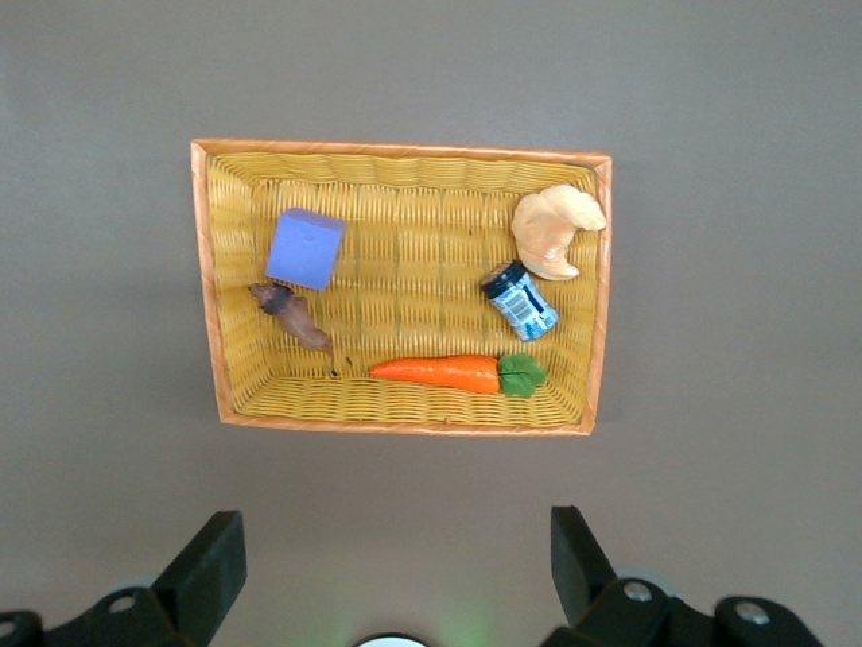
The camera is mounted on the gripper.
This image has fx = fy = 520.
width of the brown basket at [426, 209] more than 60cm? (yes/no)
no
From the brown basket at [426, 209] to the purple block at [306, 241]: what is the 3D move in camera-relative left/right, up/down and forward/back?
11.2cm left / 4.4cm down / 6.0cm back
